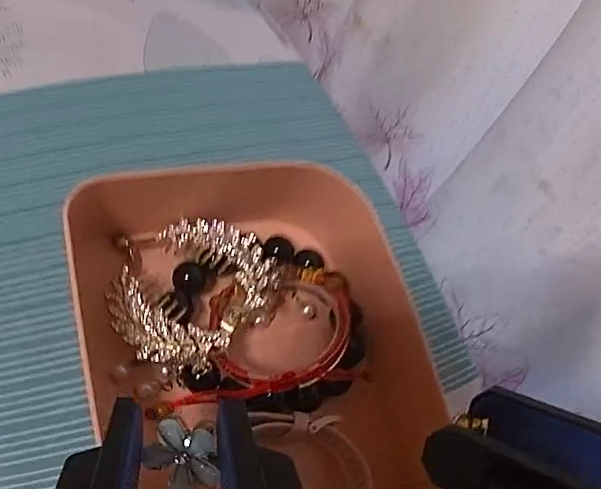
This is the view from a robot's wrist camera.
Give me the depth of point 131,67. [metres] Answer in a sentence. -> From the lens, point 131,67 is about 0.28 metres away.
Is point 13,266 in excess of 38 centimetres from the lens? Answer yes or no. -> no
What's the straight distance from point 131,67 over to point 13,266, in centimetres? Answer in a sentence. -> The vector from point 131,67 to point 13,266 has a length of 15 centimetres.
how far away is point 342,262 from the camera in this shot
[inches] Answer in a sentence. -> From the viewpoint of this photo, point 342,262 is 9 inches away.
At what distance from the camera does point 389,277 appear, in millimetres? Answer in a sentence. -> Seen from the camera, point 389,277 lies at a depth of 210 millimetres.
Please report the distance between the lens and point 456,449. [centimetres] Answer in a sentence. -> Measured from the camera, point 456,449 is 12 centimetres away.
